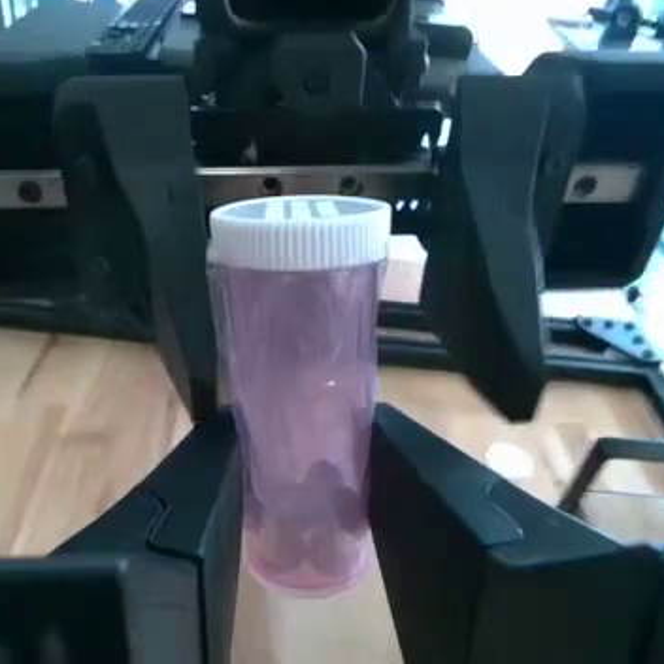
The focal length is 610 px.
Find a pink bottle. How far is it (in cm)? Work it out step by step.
Pixel: (295, 393)
Edge pixels: (227, 389), (376, 399)
Size in pixels = √((376 − 227)² + (399 − 389)²) = 149 px
Actual size ≈ 2.3 cm
Depth = focal length × actual size / size in pixels = 610 × 2.3 / 149 = 9.4 cm
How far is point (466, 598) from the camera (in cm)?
6.3
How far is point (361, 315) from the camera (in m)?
0.091
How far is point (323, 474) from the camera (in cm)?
9.5
